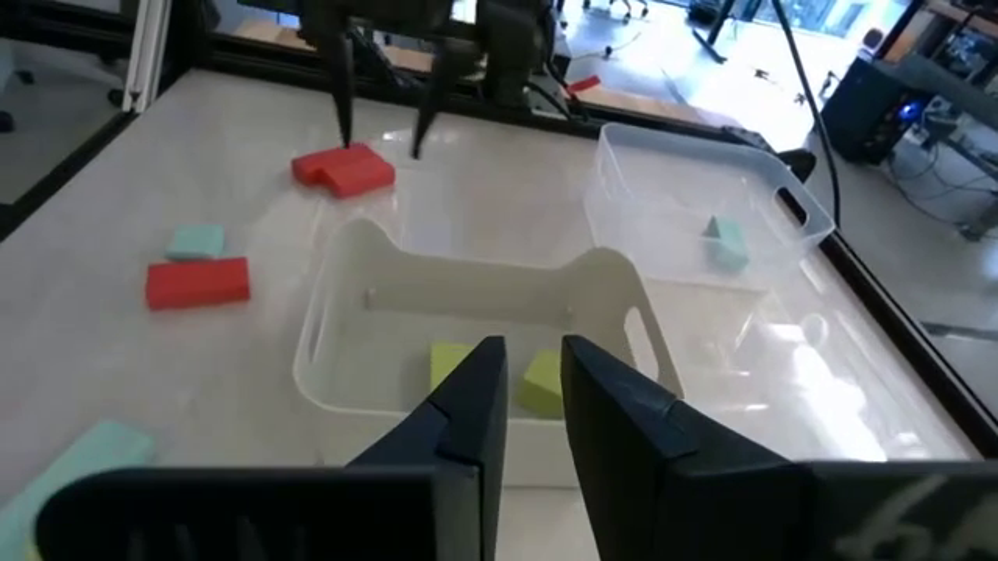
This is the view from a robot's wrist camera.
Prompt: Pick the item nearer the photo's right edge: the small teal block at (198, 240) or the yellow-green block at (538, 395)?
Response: the yellow-green block

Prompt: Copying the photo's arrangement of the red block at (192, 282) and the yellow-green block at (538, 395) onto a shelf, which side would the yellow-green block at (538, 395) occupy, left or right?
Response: right

